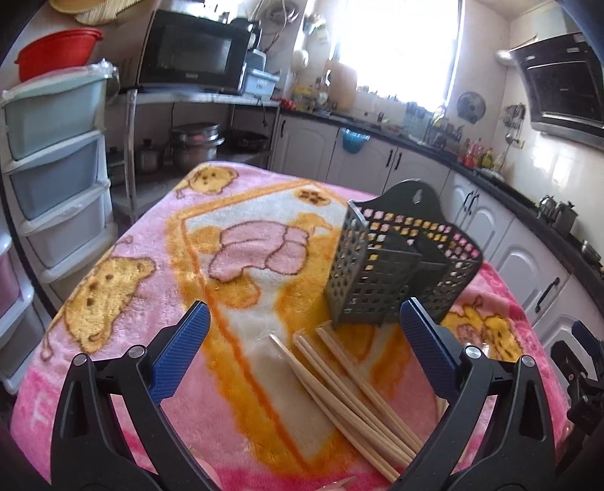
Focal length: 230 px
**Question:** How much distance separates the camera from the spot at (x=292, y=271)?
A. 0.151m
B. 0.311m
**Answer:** B.

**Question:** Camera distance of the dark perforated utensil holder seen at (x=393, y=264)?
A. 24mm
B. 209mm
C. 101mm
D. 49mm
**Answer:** B.

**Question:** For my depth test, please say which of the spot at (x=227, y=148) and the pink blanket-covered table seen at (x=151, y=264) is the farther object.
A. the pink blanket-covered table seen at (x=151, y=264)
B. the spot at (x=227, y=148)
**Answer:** B.

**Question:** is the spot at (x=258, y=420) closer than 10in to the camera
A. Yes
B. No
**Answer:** A.

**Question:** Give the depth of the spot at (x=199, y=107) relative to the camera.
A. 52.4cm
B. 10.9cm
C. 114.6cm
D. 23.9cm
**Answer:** C.

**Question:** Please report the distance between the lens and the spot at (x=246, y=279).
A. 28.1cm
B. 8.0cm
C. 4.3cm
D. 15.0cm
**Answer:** A.

